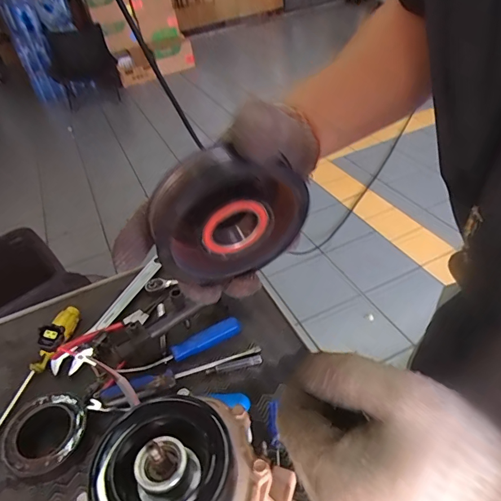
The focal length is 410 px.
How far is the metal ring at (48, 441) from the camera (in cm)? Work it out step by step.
Endpoints: (1, 434), (84, 434)
Physical span ≈ 9.6 cm
Span in pixels = 84 − 1 = 83 px
Depth = focal length × physical span / span in pixels = 410 × 9.6 / 83 = 47.4 cm
